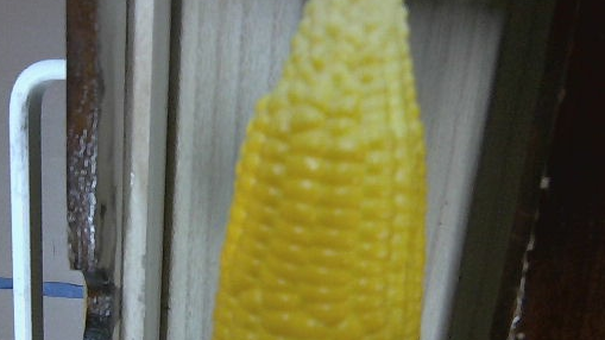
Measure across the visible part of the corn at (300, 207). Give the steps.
Real size ≈ 4.2 cm
Opposite edges: (233, 201), (424, 218)
Apparent size = √((424 - 233)² + (218 - 201)²) = 192 px
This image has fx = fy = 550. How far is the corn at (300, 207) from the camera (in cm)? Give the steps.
Depth = focal length × real size / apparent size = 550 × 4.2 / 192 = 12.0 cm
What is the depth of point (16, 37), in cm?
34.6
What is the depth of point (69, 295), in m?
0.384
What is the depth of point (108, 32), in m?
0.146
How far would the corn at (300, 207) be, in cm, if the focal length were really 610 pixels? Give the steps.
Depth = focal length × real size / apparent size = 610 × 4.2 / 192 = 13.3 cm
